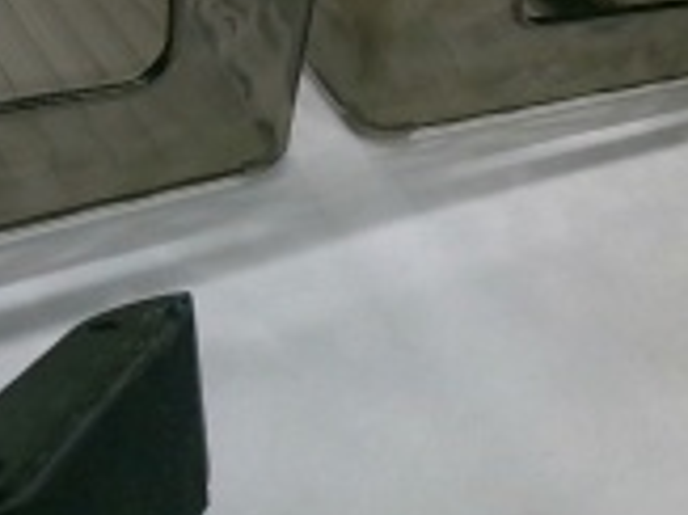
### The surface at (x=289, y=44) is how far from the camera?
The depth is 19.4cm.

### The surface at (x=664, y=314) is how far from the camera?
The depth is 20.9cm.

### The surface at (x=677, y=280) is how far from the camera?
The depth is 21.8cm.

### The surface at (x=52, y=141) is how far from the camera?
The depth is 17.9cm.

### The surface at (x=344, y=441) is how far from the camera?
The depth is 17.0cm.

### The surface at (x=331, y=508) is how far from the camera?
The depth is 15.9cm.

